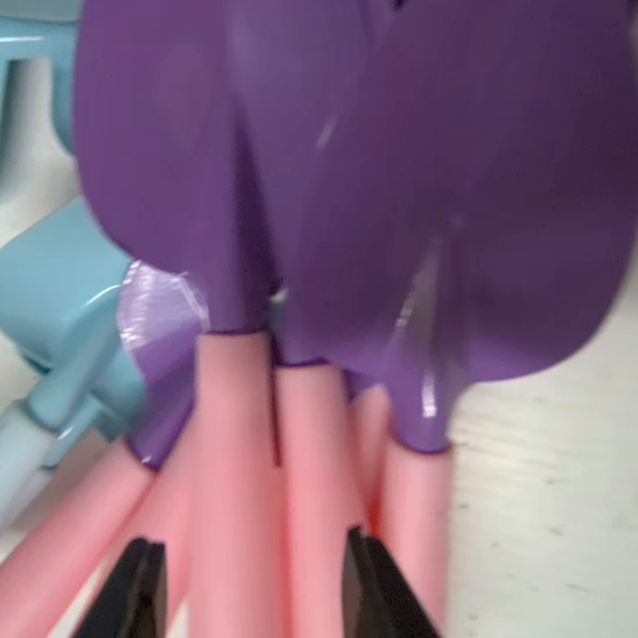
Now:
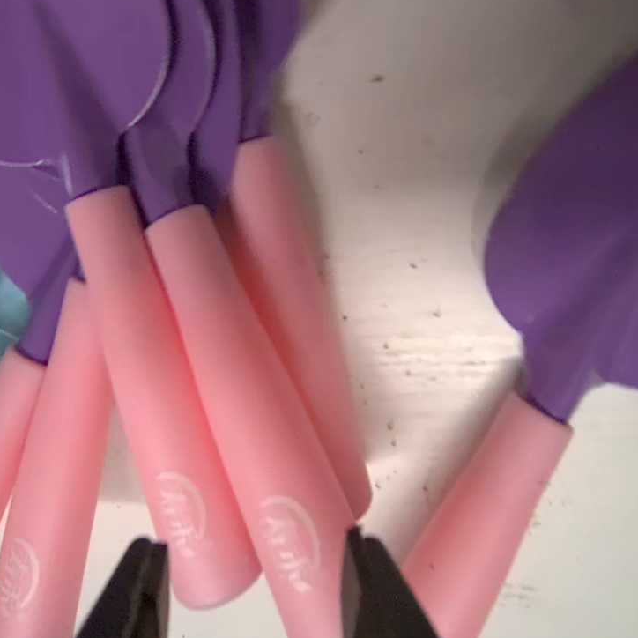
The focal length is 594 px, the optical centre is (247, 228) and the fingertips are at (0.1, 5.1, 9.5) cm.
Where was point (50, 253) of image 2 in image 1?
[182, 354]
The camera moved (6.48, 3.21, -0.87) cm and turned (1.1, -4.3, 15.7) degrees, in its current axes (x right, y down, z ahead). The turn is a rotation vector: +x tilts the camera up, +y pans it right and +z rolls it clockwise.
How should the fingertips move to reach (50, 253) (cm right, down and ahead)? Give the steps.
In image 1: (182, 354)
Lens distortion: small
Corrected for the turn = (182, 354) rotated by (-1.1, 4.3, -15.7) degrees = (264, 372)
Disparity in x = 264 - 50 = 214 px
Pixels from centre = 264 - 247 = 17 px
Depth = (focal length * move right - pixels from centre * move ahead) / disparity = (594 * 6.48 - 17 * (-0.87)) / 214 = (3849.12 - (-14.79)) / 214 = 3863.91 / 214 = 18.1 cm
Right of the camera = (x - centre x) * depth / focal length = (50 - 247) * 18.1 / 594 = -6.0 cm
Down from the camera = (y - centre y) * depth / focal length = (253 - 228) * 18.1 / 594 = 0.8 cm
From the fingertips = (right, down, depth) - fingertips = (-6.0, 0.8, 18.1) - (0.1, 5.1, 9.5) = (-6.1, -4.3, 8.6) cm
Between the fingers? no
